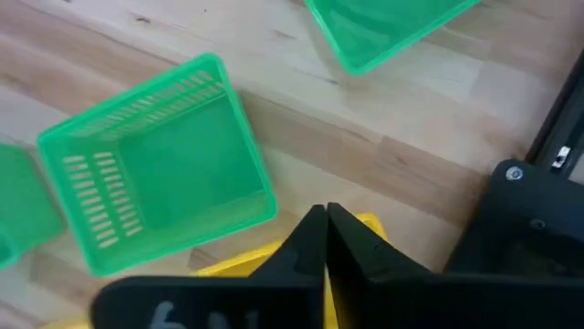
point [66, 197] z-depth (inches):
8.4
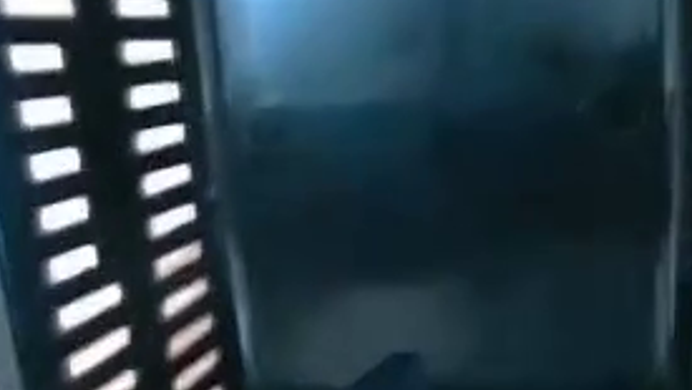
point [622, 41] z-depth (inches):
5.5
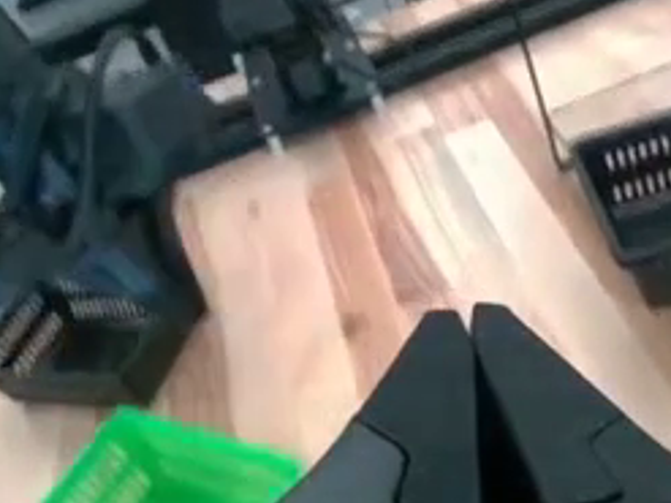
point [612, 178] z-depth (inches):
21.1
